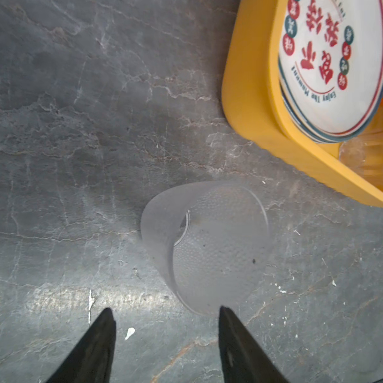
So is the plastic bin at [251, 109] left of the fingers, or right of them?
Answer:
Right.
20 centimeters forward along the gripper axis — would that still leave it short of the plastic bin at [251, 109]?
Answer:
Nope.
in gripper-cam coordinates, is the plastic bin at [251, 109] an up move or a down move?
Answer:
Up.
